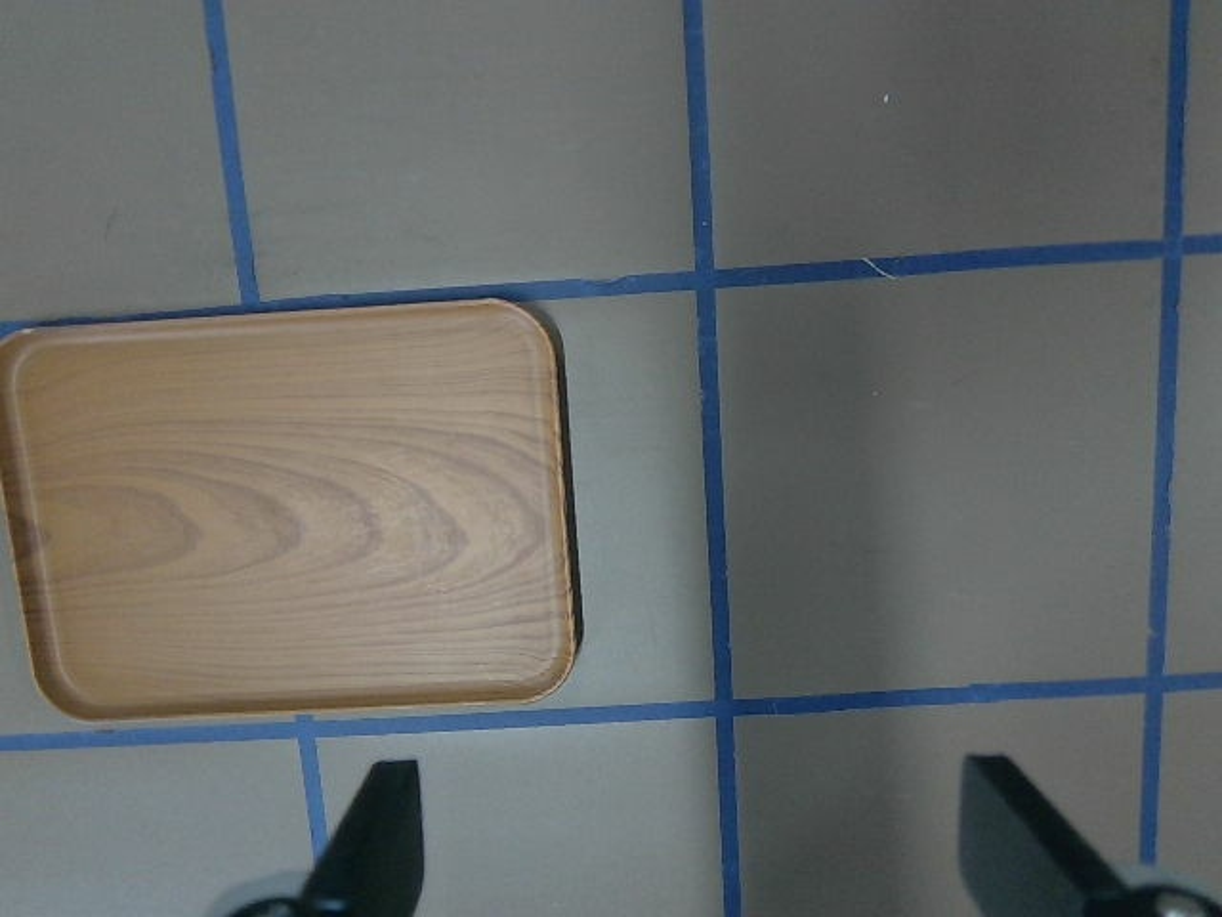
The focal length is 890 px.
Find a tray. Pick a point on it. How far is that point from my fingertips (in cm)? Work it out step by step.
Where the fingertips would meet: at (684, 779), depth ≈ 16.0 cm
Tray: at (291, 511), depth ≈ 49.3 cm
Forward = object depth - fingertip depth = 49.3 - 16.0 = 33.3 cm
Right of the fingertips ≈ -19.3 cm
Down from the fingertips ≈ -3.0 cm
Straight-line distance = √(forward² + right² + down²) = √(33.3² + (-19.3)² + (-3.0)²) = 38.6 cm
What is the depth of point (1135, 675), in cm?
49.9
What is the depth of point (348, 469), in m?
0.488
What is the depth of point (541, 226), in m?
0.466
